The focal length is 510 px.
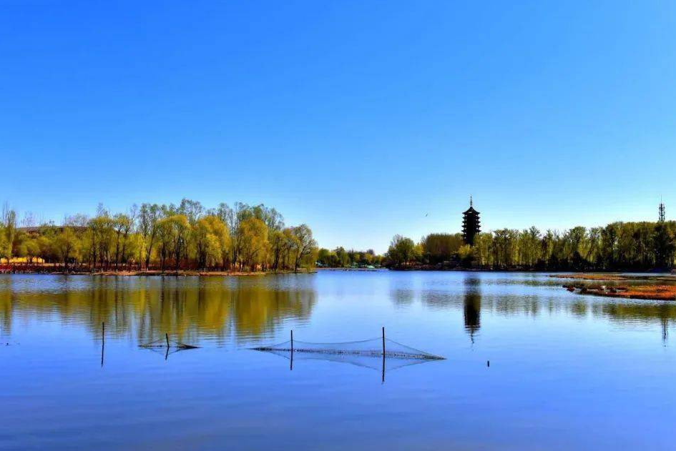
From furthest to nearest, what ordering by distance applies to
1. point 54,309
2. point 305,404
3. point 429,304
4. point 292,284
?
point 292,284
point 429,304
point 54,309
point 305,404

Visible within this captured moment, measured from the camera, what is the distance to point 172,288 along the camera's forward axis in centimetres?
5924

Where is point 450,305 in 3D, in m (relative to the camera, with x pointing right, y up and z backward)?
(10.10, -7.21, -46.22)

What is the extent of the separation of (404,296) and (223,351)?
121 ft

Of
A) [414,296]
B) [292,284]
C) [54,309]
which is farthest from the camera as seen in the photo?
[292,284]

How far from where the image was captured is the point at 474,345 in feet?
84.7

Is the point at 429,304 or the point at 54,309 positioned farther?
the point at 429,304

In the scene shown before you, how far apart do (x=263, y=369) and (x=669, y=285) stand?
66788 millimetres

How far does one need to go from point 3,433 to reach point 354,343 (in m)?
14.6

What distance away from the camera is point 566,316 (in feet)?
125

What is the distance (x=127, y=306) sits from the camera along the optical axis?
3998 cm

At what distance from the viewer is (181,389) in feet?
54.4

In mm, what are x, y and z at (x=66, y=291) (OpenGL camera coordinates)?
(-27647, -6788, -52398)

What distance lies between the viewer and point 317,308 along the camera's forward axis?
4270cm

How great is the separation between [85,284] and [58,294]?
17.9m

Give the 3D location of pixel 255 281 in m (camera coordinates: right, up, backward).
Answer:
(-12.81, -8.61, -79.24)

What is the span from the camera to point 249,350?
22971mm

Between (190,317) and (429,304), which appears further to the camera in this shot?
(429,304)

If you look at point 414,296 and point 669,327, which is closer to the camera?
point 669,327

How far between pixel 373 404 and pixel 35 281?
68748 mm

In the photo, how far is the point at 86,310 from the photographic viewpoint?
3676cm

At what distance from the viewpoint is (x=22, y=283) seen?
212 ft

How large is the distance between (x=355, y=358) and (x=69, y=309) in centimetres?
2522
